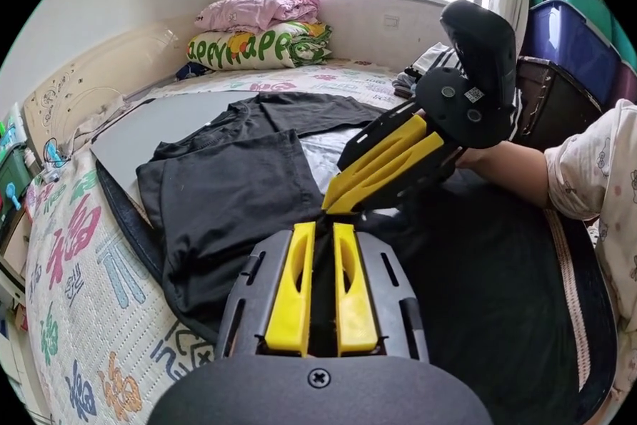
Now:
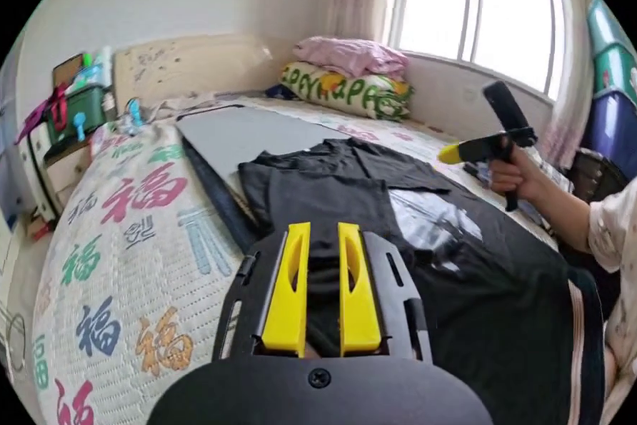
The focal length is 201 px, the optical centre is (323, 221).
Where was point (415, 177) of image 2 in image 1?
[335, 116]
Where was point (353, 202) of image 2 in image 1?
[255, 167]
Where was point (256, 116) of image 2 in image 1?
[166, 105]
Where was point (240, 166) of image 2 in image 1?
[137, 171]
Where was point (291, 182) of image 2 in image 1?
[186, 168]
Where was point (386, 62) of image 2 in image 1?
[295, 7]
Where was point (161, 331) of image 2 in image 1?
[113, 379]
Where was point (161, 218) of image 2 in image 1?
[85, 261]
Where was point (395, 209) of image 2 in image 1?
[311, 159]
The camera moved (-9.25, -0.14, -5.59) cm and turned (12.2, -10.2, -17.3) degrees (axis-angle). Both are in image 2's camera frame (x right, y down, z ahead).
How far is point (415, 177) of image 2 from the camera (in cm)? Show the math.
Same point in image 1: (335, 116)
Lens distortion: too large to triangulate
Depth ≈ 53.5 cm
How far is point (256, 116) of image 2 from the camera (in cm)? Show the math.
Same point in image 1: (166, 105)
Lens distortion: too large to triangulate
Depth ≈ 102.0 cm
